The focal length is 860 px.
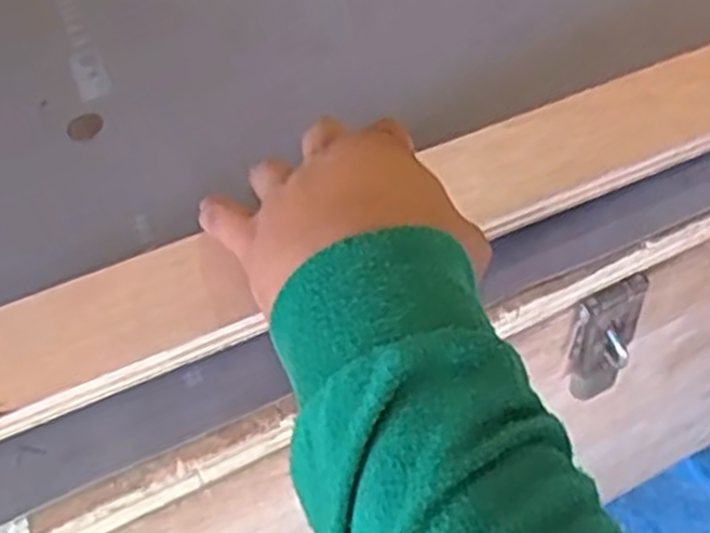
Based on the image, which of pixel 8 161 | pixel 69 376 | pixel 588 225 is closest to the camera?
pixel 69 376

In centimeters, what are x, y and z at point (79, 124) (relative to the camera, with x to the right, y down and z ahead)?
(-15.4, -8.1, 48.0)

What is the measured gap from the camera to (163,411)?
0.39 metres

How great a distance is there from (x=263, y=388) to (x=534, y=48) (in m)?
0.24

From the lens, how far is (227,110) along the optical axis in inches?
18.99

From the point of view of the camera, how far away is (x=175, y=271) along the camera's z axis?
1.306 feet

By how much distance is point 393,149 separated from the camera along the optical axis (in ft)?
1.12

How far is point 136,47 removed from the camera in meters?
0.51

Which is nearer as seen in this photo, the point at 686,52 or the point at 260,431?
the point at 260,431

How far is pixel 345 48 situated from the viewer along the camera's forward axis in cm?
50.0

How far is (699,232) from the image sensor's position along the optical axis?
1.428 ft

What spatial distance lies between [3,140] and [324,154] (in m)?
0.23

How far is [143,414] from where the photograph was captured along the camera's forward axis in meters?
0.39

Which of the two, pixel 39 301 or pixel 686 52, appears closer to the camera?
pixel 39 301

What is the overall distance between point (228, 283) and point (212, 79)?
0.16 meters

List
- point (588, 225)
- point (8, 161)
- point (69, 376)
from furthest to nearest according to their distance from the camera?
1. point (8, 161)
2. point (588, 225)
3. point (69, 376)

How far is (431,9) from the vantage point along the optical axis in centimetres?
51.0

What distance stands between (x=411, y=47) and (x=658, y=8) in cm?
14.4

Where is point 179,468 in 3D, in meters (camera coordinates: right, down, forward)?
(-0.073, 0.082, 0.385)

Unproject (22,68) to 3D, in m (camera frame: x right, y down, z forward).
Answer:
(-0.200, -0.120, 0.510)

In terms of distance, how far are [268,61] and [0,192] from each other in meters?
0.16

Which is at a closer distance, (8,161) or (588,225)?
(588,225)
